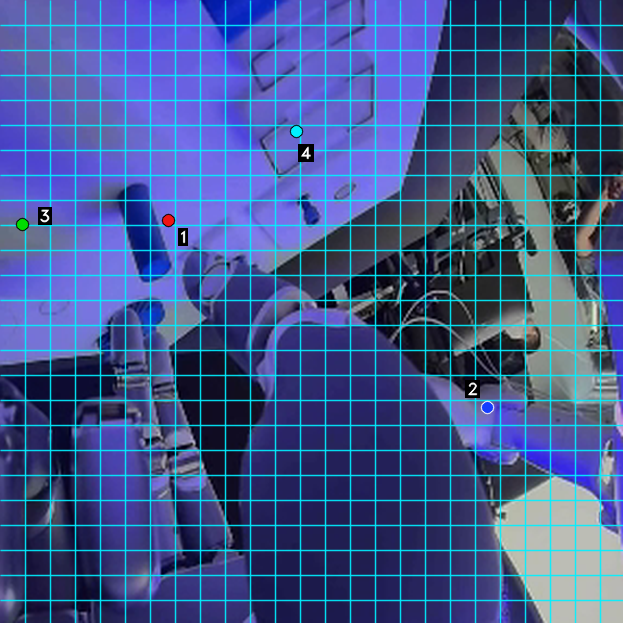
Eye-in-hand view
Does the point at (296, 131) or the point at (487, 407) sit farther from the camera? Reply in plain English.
The point at (487, 407), I'd say.
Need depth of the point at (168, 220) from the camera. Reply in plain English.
It's roughly 18.1 cm from the lens.
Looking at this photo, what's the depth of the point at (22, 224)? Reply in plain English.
I'd say 9.8 cm.
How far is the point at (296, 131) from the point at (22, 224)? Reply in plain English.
14.8 cm
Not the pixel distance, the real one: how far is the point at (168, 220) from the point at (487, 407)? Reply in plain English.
I get 53.8 cm.
